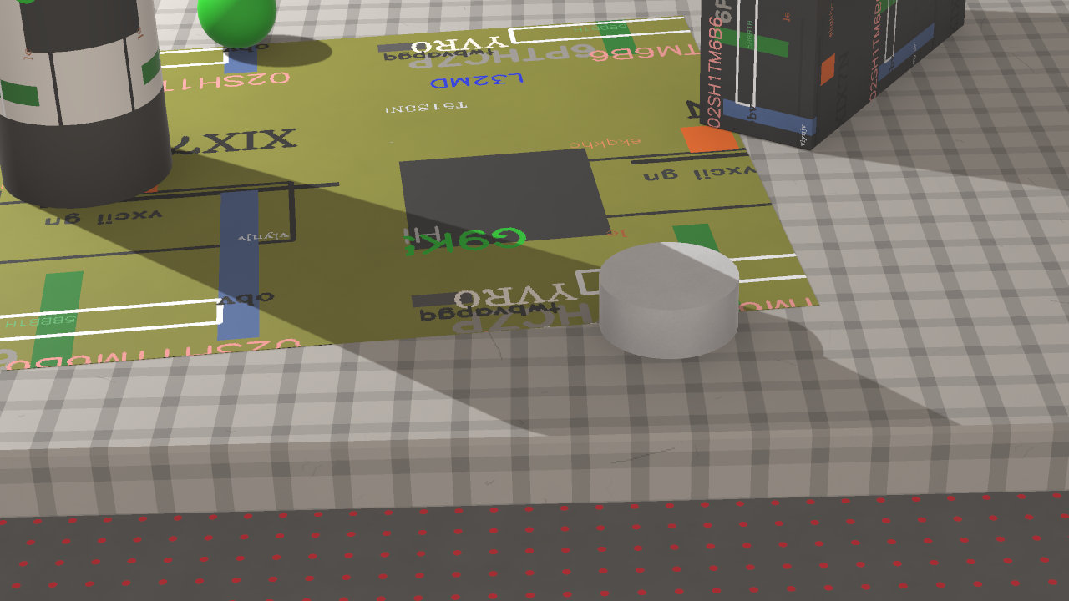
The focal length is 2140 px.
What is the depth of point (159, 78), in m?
0.94
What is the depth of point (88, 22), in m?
0.90
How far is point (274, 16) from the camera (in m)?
1.08
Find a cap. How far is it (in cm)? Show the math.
Position in the image: (668, 300)
Endpoints: (599, 300), (738, 300)
Apparent span = 738 − 599 = 139 px
Physical span ≈ 5.3 cm
Depth = focal length × physical span ÷ apparent span = 2140 × 5.3 ÷ 139 = 81.6 cm
